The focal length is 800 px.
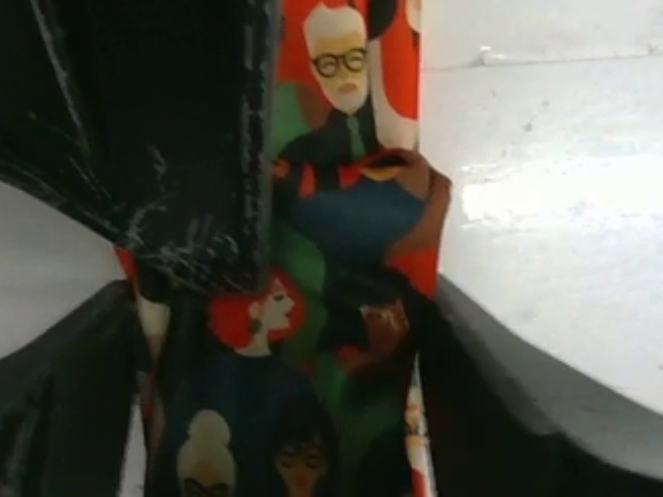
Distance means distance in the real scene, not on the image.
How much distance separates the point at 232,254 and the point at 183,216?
1.1 centimetres

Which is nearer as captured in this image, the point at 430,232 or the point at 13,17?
the point at 13,17

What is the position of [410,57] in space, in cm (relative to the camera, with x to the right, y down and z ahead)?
(1.3, -3.2, 13.2)

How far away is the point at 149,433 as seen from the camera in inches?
5.20

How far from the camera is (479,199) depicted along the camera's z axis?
0.149 m

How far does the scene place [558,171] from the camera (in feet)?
0.485

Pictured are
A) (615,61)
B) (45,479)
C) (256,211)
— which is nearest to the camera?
(45,479)

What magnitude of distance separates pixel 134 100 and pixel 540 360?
0.061m

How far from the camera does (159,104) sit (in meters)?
0.098

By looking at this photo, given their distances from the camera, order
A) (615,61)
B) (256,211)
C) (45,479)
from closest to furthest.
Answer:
(45,479) < (256,211) < (615,61)

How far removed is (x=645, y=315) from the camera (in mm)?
158

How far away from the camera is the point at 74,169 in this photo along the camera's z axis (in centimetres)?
10.8

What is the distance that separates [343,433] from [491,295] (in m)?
0.044

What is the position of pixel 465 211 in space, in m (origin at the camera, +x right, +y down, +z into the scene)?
(0.025, -0.007, 0.150)

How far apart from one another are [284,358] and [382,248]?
0.077 feet

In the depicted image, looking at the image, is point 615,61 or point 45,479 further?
point 615,61

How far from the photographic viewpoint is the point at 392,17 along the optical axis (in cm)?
12.8

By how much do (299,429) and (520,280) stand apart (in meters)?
0.053

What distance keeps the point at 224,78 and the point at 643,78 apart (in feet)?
0.275

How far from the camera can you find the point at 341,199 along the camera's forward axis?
125mm

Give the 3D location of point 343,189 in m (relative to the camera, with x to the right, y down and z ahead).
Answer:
(0.002, -0.009, 0.125)

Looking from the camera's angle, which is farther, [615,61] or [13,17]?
[615,61]

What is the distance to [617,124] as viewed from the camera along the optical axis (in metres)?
0.145
